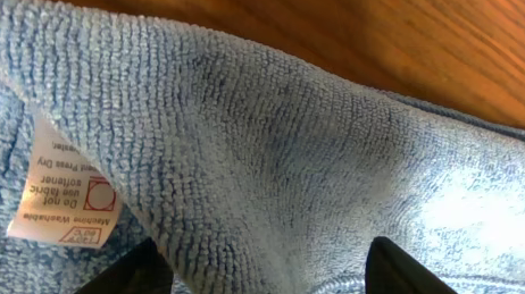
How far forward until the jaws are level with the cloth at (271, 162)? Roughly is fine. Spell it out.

Two centimetres.

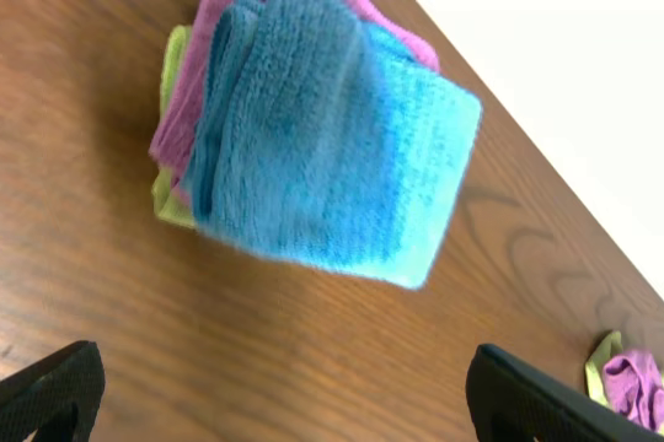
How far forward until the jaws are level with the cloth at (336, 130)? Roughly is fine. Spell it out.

Eleven centimetres.

